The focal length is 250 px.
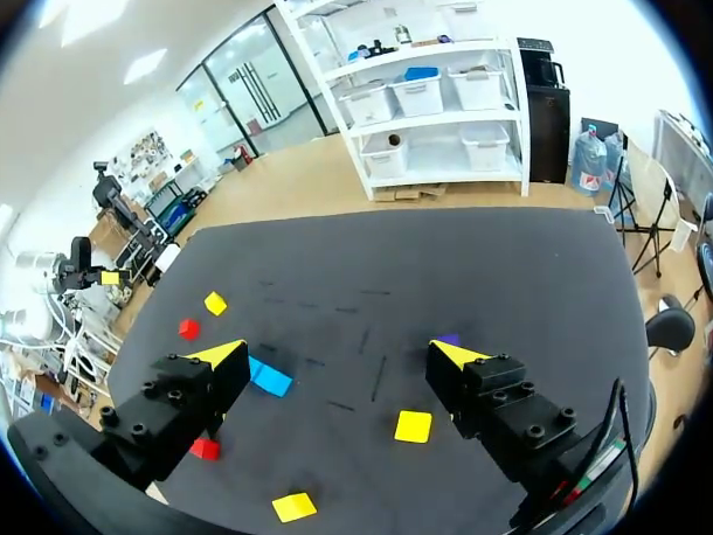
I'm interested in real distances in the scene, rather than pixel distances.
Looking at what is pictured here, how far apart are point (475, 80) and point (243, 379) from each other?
143.1 centimetres

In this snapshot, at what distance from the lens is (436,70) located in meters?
1.050

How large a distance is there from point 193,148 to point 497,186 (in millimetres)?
4731

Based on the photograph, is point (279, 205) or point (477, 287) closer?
point (477, 287)

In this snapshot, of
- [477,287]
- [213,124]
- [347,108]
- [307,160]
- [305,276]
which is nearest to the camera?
[477,287]

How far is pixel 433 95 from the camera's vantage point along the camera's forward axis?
1031 mm

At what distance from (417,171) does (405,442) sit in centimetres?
157.7

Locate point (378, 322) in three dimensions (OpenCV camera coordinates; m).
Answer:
(0.028, 0.072, 0.315)

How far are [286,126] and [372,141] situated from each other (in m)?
2.437

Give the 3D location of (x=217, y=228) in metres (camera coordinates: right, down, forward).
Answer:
(-0.452, -0.126, 0.712)

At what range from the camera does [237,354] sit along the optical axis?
3.78 inches

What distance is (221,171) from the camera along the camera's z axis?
4.052m

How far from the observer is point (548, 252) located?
0.274 meters

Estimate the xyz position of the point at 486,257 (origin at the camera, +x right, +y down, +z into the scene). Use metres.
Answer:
(0.183, -0.013, 0.314)

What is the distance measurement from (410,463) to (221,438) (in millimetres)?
268

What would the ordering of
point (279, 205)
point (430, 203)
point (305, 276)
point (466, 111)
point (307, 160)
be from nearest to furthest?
point (305, 276)
point (466, 111)
point (430, 203)
point (279, 205)
point (307, 160)

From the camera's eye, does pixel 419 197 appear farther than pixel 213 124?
No

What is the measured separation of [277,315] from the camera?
383 millimetres

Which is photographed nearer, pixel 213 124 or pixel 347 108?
pixel 347 108

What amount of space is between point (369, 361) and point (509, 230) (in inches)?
10.95

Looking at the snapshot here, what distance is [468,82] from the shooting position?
0.903 metres

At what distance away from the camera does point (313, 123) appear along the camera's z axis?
3097mm

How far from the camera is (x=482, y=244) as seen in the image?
0.329 meters
